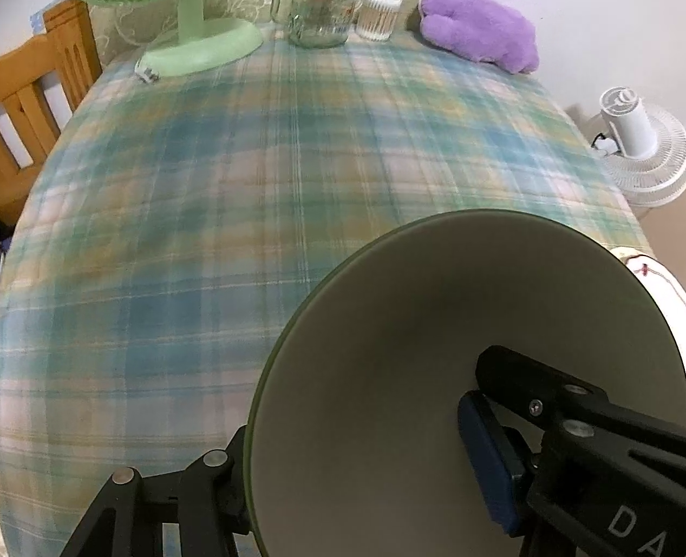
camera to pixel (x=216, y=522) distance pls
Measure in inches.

It's roughly 2.0 inches from the lens.

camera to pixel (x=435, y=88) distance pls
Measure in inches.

It's roughly 13.5 inches from the lens.

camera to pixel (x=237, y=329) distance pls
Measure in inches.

It's roughly 7.2 inches from the lens.

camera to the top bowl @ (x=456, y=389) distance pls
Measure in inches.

It's roughly 4.3 inches from the lens.

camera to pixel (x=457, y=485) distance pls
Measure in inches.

It's roughly 3.9 inches from the lens.

